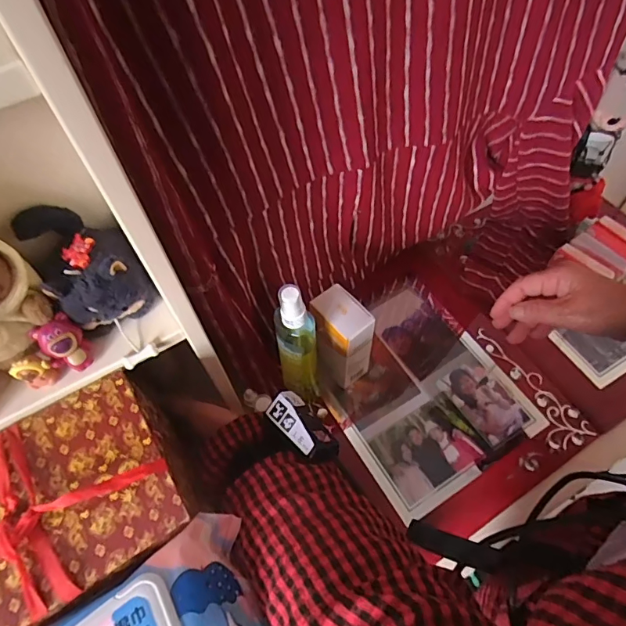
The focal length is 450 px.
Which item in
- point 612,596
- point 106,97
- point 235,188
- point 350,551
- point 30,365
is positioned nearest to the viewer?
point 612,596

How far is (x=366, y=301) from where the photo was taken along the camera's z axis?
0.670 meters

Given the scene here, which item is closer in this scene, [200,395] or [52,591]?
[52,591]

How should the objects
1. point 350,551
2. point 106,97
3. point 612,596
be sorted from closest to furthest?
point 612,596 → point 106,97 → point 350,551

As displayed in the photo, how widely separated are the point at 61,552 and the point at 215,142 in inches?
11.91

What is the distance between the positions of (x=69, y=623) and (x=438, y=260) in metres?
0.565

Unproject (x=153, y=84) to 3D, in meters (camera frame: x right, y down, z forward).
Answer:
(-0.105, -0.152, 0.298)

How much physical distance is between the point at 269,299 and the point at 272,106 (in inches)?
9.05

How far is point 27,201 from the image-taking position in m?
0.325

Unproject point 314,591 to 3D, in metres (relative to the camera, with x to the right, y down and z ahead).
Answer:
(0.001, 0.159, 0.257)

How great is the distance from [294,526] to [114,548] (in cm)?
11.7

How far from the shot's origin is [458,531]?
46.4cm

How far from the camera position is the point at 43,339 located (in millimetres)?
325

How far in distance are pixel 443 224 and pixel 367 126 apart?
9.10 inches

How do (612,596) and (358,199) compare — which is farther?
(358,199)

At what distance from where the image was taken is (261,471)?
13.66 inches

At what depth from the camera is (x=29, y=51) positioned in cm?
17.1

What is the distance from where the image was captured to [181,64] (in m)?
0.289

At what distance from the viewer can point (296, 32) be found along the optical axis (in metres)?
0.322

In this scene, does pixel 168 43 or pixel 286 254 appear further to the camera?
pixel 286 254

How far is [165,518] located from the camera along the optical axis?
0.982 feet

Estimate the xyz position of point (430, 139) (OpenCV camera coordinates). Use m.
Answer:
(0.123, -0.181, 0.469)

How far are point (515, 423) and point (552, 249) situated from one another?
0.890 ft
